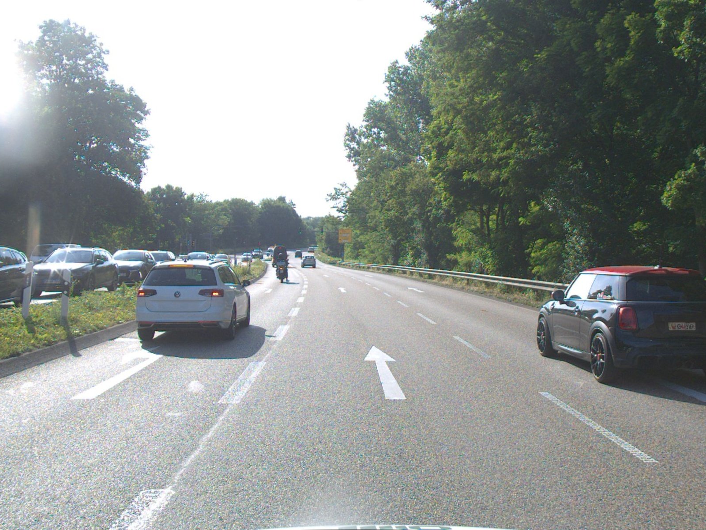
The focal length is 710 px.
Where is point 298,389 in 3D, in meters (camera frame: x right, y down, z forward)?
(-0.64, 1.41, 8.44)

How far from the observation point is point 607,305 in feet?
30.0

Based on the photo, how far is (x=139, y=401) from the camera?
25.5 ft

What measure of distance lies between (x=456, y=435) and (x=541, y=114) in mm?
19696

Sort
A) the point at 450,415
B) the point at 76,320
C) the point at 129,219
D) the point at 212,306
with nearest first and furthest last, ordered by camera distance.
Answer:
the point at 450,415, the point at 212,306, the point at 76,320, the point at 129,219

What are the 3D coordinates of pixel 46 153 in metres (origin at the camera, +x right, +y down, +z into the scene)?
(-20.62, -7.09, 47.94)

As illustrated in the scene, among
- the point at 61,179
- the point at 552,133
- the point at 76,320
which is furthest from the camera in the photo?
the point at 61,179

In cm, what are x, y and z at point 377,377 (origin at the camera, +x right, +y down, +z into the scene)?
(32, 141, 942)

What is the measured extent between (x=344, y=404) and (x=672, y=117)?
15580mm

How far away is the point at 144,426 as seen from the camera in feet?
21.6

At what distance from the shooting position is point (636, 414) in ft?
23.6

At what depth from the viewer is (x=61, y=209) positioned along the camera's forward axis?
5859 centimetres

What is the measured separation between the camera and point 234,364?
10.5 metres

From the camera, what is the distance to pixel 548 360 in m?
11.0

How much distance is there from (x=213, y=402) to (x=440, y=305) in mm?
16089

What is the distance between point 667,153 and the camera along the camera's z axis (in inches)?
960

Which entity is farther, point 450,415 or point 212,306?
point 212,306

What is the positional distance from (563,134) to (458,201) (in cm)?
1789

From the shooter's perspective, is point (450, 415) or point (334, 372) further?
point (334, 372)

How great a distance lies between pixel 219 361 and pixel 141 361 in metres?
1.22

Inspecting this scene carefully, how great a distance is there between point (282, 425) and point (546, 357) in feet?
19.6

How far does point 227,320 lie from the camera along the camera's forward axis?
12.8m

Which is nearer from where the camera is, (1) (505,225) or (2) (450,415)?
(2) (450,415)
